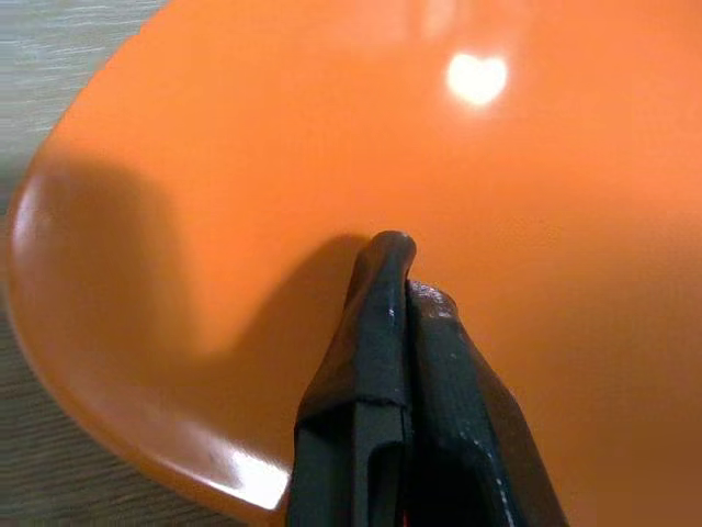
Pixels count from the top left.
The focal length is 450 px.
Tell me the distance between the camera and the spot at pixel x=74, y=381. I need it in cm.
8.4cm
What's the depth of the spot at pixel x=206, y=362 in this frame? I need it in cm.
9.2cm
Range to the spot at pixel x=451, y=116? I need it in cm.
12.8cm
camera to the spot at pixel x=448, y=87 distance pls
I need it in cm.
13.2cm
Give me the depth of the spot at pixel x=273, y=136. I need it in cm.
12.2cm
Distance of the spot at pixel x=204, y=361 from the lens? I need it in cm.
9.2cm
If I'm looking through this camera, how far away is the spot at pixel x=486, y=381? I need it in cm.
6.6cm
